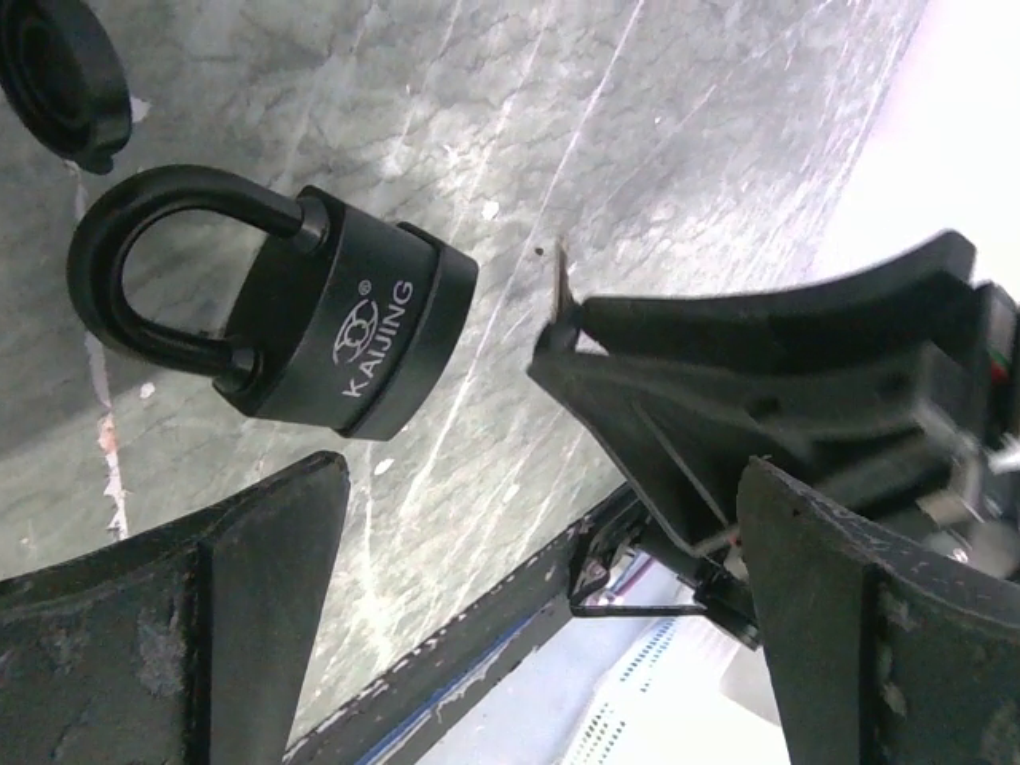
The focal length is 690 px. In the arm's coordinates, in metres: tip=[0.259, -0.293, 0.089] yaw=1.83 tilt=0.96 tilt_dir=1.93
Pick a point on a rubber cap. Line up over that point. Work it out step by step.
Rubber cap: at (47, 43)
Going straight down, the gripper lands at: (376, 369)
Offset right in the image ~ -0.033 m
Offset up in the image ~ 0.086 m
Image right, in the arm's axes = (cos(yaw), sin(yaw)) = (cos(1.83), sin(1.83)) = (-0.256, 0.967)
Image up, in the arm's axes = (-sin(yaw), cos(yaw)) = (-0.967, -0.256)
Move = offset right * image right + offset up * image up = -0.033 * (-0.256, 0.967) + 0.086 * (-0.967, -0.256) = (-0.075, -0.054) m
Target = tip + move = (0.259, -0.293) + (-0.075, -0.054) = (0.184, -0.347) m
Distance to move = sqrt((-0.075)**2 + (-0.054)**2) = 0.092 m
Lined up to begin with (within 0.02 m)? 0.092 >= 0.02, so no
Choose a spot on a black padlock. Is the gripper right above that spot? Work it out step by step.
Black padlock: at (329, 354)
Going straight down, the gripper lands at: (376, 369)
Offset right in the image ~ -0.010 m
Offset up in the image ~ 0.012 m
Image right, in the arm's axes = (cos(yaw), sin(yaw)) = (cos(1.83), sin(1.83)) = (-0.256, 0.967)
Image up, in the arm's axes = (-sin(yaw), cos(yaw)) = (-0.967, -0.256)
Move = offset right * image right + offset up * image up = -0.010 * (-0.256, 0.967) + 0.012 * (-0.967, -0.256) = (-0.009, -0.013) m
Target = tip + move = (0.259, -0.293) + (-0.009, -0.013) = (0.250, -0.306) m
Distance to move = sqrt((-0.009)**2 + (-0.013)**2) = 0.016 m
Lined up (within 0.02 m)? 0.016 < 0.02, so yes
